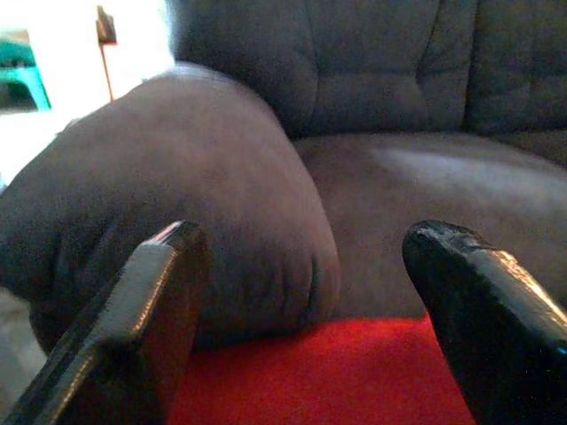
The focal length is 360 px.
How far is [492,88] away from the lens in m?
0.833

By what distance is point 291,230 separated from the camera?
265mm

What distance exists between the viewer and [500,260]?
6.8 centimetres

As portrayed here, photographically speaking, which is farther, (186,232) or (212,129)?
(212,129)

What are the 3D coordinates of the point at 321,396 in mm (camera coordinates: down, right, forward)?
(132, 25, 250)

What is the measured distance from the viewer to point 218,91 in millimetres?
498

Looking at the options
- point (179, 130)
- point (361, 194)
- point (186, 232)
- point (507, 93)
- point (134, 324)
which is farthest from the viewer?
point (507, 93)

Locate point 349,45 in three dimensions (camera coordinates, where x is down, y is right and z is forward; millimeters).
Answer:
(-326, 128, 718)

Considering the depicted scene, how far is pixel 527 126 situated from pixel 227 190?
872 mm

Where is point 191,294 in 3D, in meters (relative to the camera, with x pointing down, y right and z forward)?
(0.020, -0.022, 0.085)

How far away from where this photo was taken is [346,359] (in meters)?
0.261

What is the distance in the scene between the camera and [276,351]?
274 millimetres

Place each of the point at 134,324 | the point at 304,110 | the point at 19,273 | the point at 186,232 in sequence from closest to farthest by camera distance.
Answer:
the point at 134,324, the point at 186,232, the point at 19,273, the point at 304,110

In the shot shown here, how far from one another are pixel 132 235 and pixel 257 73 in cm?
53.6

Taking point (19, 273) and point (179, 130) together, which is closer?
point (19, 273)

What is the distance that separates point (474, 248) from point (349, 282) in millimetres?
294

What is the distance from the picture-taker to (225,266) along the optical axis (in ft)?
0.783

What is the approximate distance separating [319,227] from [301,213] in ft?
0.073

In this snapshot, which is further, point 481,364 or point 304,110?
point 304,110

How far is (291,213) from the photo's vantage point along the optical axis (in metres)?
0.277

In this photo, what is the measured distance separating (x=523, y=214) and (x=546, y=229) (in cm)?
3.0

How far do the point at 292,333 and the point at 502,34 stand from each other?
87.3cm

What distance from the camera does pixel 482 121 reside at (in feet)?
2.770
